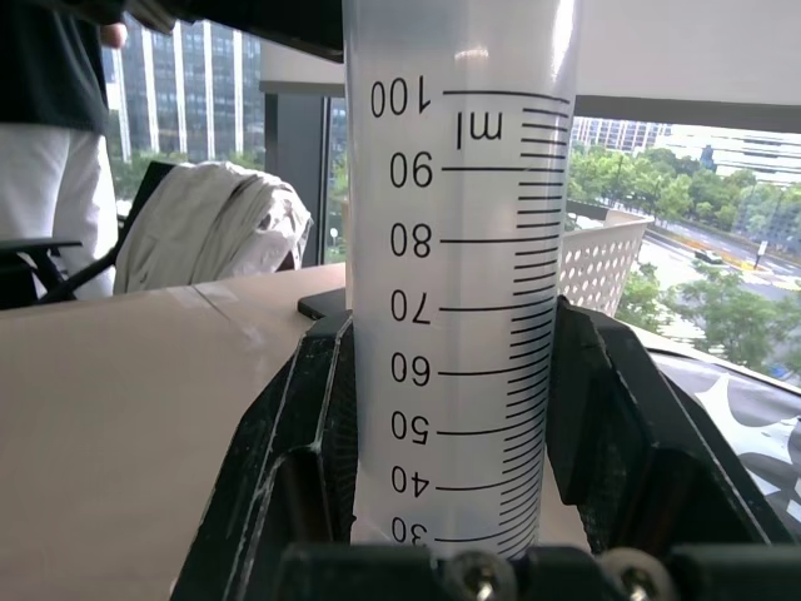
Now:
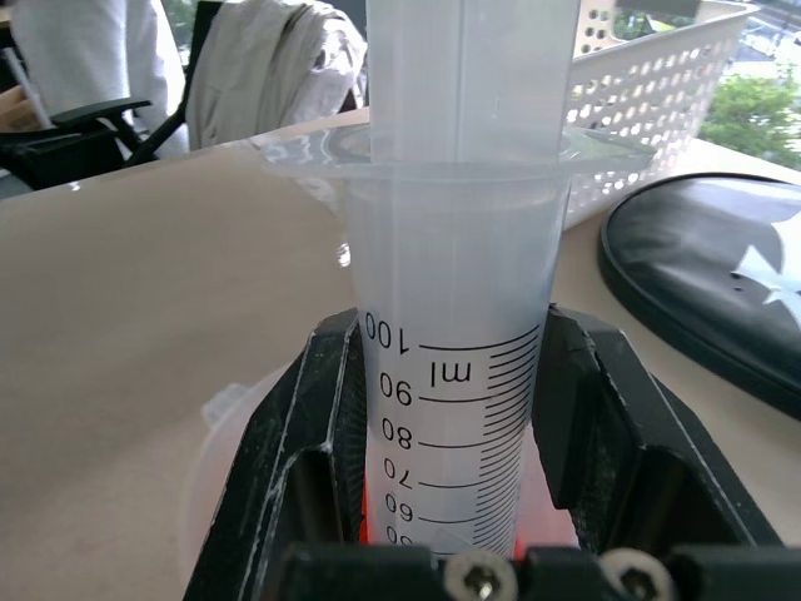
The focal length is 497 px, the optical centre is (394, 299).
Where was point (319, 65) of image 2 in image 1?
[264, 227]
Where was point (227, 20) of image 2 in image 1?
[177, 180]
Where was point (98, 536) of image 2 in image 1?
out of view
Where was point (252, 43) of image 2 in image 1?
[198, 201]
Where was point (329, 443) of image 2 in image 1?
on the gripper
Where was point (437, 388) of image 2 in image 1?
moved
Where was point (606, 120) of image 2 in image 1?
hidden
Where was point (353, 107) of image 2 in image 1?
[291, 267]
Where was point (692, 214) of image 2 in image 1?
hidden
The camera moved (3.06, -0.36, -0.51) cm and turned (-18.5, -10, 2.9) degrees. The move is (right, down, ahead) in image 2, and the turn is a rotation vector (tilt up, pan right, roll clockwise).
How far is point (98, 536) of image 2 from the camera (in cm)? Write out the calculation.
In image 1: out of view, so can't triangulate
Estimated depth ≈ 19.3 cm
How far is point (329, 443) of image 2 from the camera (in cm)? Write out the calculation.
In image 1: it moves with the camera, so can't triangulate
Estimated depth ≈ 6.2 cm
